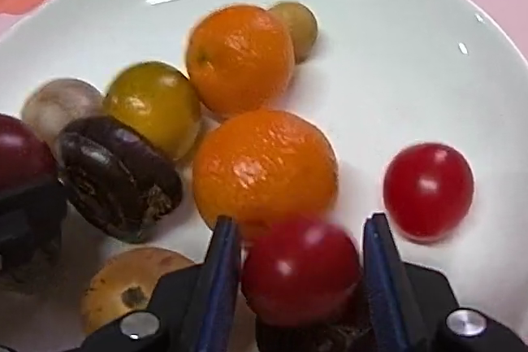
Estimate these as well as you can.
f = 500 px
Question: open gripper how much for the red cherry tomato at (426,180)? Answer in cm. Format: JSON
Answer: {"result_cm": 2.9}

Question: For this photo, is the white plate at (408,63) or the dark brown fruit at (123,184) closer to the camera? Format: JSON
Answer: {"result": "dark brown fruit"}

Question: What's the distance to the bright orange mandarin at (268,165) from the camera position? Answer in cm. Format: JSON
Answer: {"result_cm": 14.2}

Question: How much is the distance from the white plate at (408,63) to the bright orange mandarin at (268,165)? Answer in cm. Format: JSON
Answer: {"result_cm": 9.8}

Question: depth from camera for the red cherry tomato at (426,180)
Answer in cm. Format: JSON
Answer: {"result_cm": 15.2}

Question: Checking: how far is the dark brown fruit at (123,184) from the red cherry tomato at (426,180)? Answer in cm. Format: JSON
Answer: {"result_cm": 9.5}

